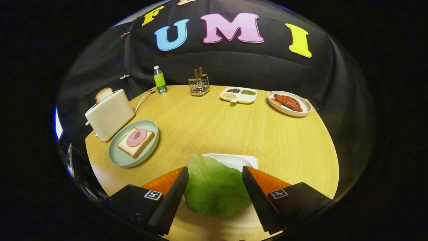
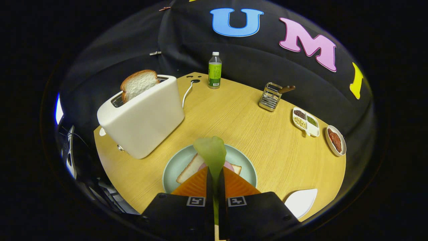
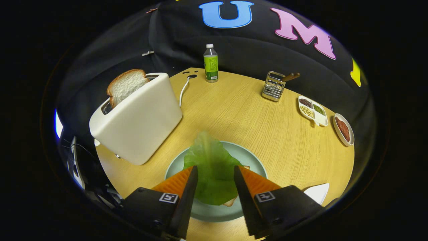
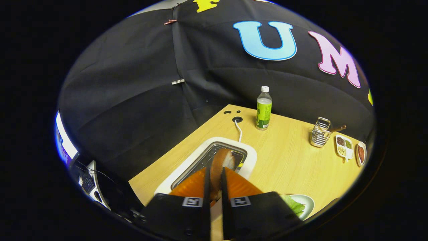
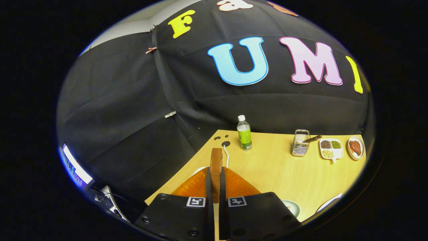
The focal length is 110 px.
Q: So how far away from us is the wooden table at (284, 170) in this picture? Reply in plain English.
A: Its depth is about 35.8 cm.
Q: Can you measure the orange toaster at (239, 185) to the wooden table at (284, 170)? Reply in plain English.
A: Roughly 39.7 cm.
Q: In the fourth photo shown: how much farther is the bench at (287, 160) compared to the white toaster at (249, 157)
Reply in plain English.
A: It's 12.4 cm farther away.
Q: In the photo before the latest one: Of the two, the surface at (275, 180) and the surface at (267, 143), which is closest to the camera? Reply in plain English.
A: The nearer one is the surface at (275, 180).
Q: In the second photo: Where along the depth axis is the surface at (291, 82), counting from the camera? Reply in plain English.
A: Approximately 45.3 cm.
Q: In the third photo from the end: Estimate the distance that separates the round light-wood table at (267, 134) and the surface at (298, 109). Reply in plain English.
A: That's roughly 22.9 cm.
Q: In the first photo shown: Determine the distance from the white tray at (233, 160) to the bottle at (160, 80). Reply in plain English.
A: I'd say 65.2 cm.
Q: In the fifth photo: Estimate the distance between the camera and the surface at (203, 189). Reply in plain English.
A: The camera is 8.7 cm from the surface at (203, 189).
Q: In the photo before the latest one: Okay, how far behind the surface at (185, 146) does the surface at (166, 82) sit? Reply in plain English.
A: Looks like 22.4 cm.
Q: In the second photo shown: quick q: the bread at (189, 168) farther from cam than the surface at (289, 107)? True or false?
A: false
